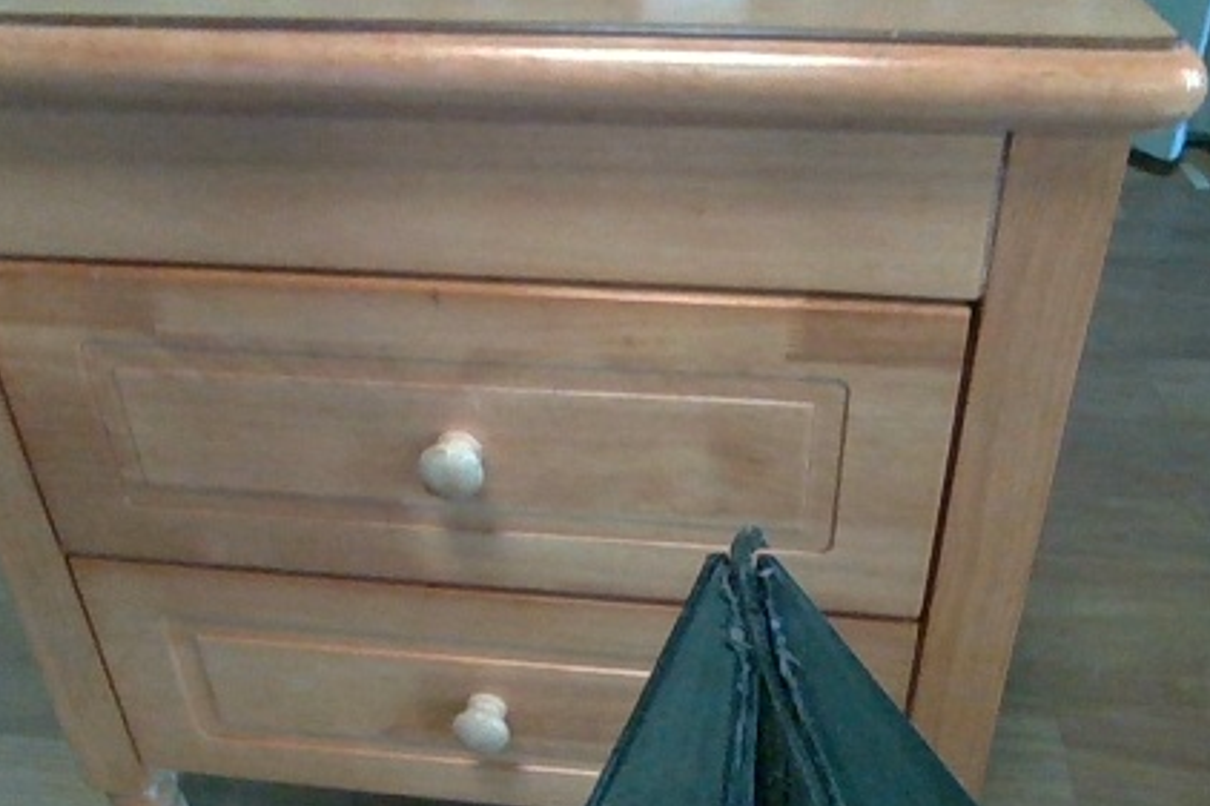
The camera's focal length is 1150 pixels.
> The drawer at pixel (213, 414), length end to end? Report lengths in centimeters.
Roughly 36.7 centimetres
